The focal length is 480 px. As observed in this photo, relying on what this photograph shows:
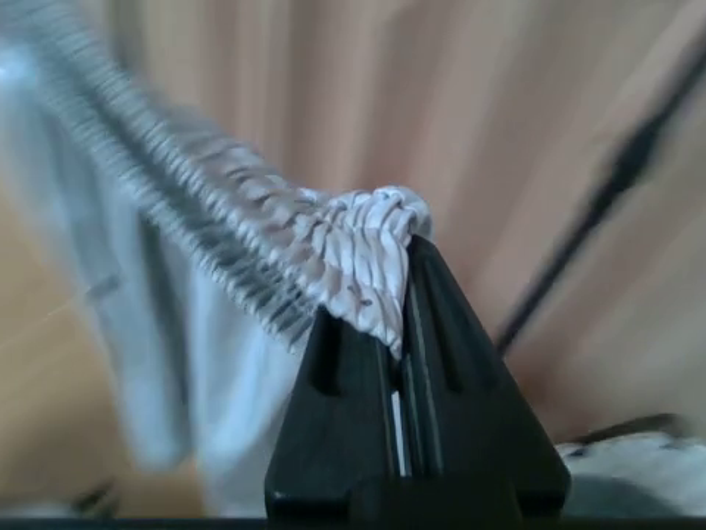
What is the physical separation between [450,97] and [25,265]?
3.447 feet

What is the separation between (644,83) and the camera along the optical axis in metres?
0.540

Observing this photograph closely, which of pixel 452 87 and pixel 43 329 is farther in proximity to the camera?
pixel 43 329

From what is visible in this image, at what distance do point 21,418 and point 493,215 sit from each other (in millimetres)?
945

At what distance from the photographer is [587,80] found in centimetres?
56.6

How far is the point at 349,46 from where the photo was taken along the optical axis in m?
0.700

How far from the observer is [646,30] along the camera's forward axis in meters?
0.510

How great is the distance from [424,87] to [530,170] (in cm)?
18.6

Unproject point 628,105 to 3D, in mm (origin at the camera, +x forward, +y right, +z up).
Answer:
(561, 322, 187)

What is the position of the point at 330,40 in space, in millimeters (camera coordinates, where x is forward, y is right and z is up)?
(707, -34, 330)

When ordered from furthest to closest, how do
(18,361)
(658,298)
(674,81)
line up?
(18,361) > (658,298) > (674,81)

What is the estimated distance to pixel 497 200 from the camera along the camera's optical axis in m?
0.724

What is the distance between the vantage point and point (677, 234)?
0.626 m

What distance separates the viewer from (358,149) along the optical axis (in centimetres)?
77.2

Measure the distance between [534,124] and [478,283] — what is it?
30.2cm

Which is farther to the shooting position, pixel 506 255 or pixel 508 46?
pixel 506 255

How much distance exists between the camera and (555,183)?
2.182 ft

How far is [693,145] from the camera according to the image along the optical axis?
21.78 inches

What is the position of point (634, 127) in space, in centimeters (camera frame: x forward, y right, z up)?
(57.2, 33.6, 16.4)

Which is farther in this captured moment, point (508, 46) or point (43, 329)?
point (43, 329)

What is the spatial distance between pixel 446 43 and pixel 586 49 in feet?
0.544

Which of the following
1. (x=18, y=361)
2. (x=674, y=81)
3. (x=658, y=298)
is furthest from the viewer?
(x=18, y=361)

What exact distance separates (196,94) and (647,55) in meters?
0.688
